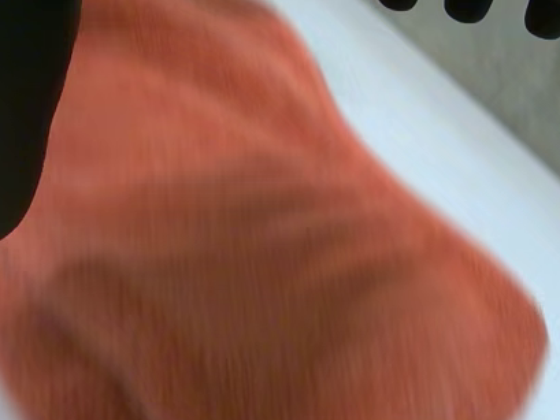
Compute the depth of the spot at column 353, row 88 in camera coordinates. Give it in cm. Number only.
47.0
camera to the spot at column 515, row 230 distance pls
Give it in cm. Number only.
42.5
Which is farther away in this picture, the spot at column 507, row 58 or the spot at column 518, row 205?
spot at column 507, row 58
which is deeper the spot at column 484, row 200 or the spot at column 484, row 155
spot at column 484, row 155
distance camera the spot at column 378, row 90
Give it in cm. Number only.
49.9
